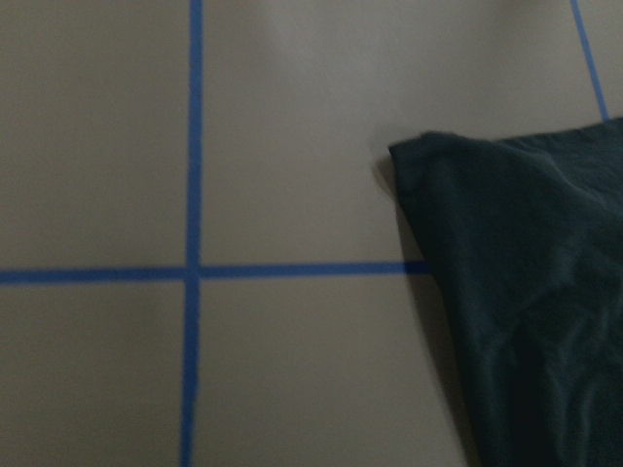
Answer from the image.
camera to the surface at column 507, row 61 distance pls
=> I'd estimate 44 centimetres.
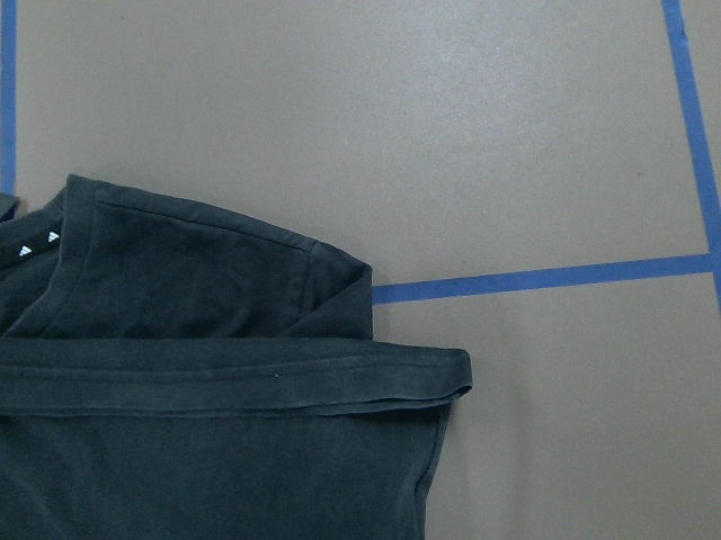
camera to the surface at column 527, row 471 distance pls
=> I'd estimate 27 centimetres.
